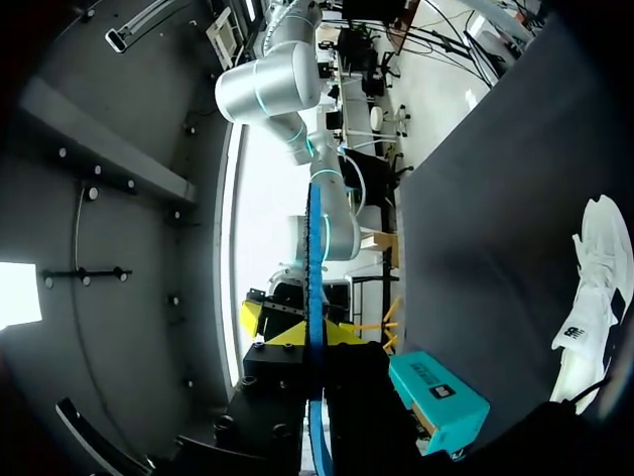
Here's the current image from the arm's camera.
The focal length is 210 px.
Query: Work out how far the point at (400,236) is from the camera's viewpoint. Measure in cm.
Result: 93
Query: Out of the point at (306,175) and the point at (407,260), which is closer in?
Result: point at (407,260)
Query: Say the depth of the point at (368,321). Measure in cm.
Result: 309
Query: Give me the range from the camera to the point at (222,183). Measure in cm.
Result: 297
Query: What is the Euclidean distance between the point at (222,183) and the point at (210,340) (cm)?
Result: 249
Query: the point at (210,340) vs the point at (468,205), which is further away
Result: point at (210,340)
